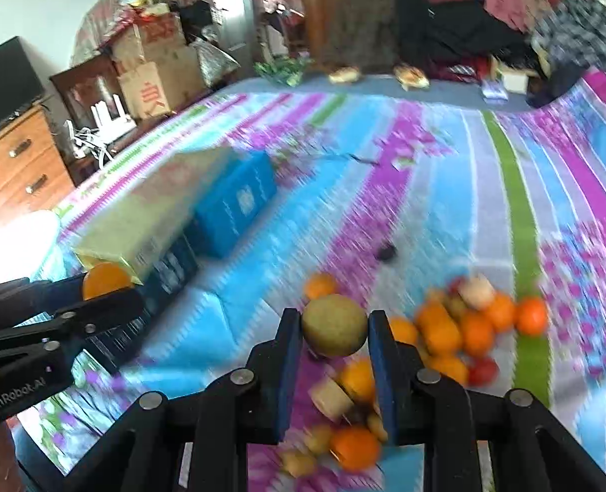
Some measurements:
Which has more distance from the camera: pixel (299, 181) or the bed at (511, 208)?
pixel (299, 181)
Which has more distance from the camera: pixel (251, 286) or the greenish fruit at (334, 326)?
pixel (251, 286)
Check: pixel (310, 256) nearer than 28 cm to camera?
no
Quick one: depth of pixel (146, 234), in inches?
11.2 in
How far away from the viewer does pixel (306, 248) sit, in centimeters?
40.6 cm
